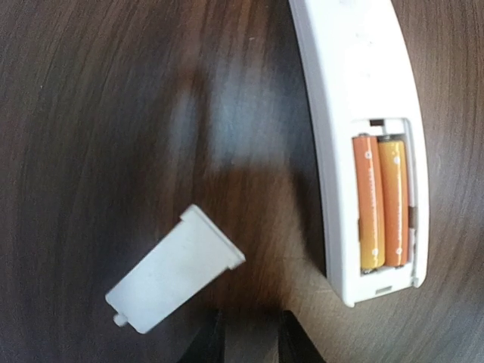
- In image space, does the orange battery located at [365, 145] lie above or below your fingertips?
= above
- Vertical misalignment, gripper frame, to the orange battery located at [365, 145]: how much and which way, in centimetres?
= up 6.9
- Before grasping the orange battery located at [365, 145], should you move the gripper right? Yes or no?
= yes
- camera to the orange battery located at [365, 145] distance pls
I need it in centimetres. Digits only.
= 7.1
